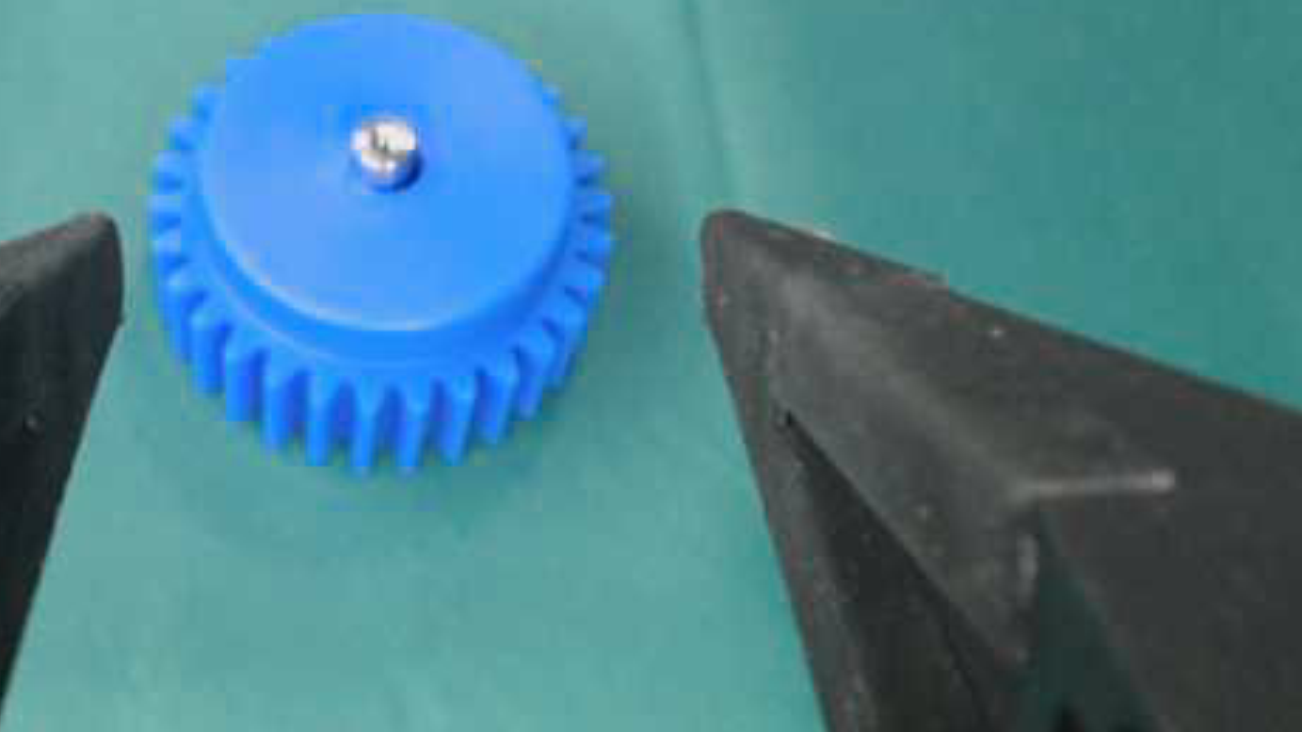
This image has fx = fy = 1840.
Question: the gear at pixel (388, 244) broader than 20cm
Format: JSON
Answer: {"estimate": false}

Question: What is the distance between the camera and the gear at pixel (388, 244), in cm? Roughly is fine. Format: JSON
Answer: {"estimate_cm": 34}

